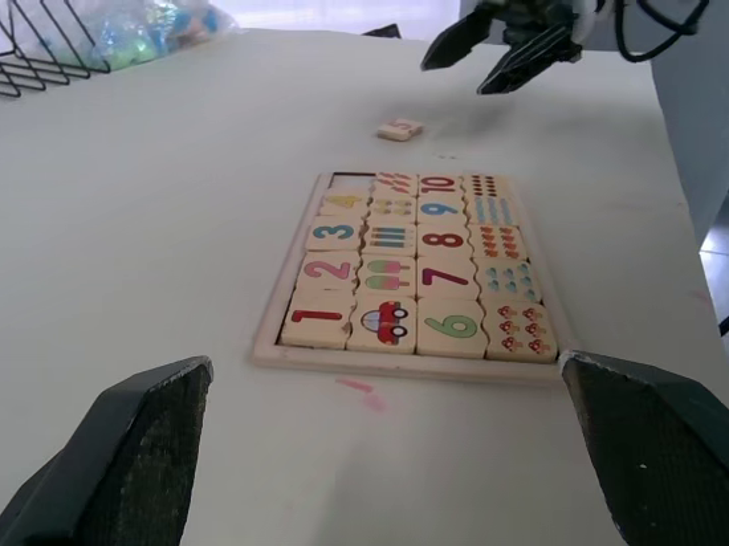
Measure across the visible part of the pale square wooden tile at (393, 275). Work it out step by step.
True size ≈ 2.7 cm
Endpoints: (359, 275), (416, 276)
Apparent size = √((416 − 359)² + (276 − 275)²) = 57 px
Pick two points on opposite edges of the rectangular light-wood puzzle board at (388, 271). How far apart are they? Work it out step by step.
True size ≈ 12.9 cm
Endpoints: (284, 264), (551, 283)
Apparent size = √((551 − 284)² + (283 − 264)²) = 268 px
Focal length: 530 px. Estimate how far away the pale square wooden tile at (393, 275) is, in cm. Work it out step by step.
Distance from the camera = focal length × true size ÷ apparent size = 530 × 2.7 ÷ 57 = 25.1 cm
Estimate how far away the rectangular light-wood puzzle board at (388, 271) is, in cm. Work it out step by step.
Distance from the camera = focal length × true size ÷ apparent size = 530 × 12.9 ÷ 268 = 25.5 cm
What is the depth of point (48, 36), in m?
0.62
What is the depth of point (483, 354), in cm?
20.6
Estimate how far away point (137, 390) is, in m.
0.07
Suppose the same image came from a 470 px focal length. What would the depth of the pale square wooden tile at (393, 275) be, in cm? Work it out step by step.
Distance from the camera = focal length × true size ÷ apparent size = 470 × 2.7 ÷ 57 = 22.3 cm
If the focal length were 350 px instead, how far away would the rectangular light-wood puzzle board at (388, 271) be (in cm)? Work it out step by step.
Distance from the camera = focal length × true size ÷ apparent size = 350 × 12.9 ÷ 268 = 16.8 cm
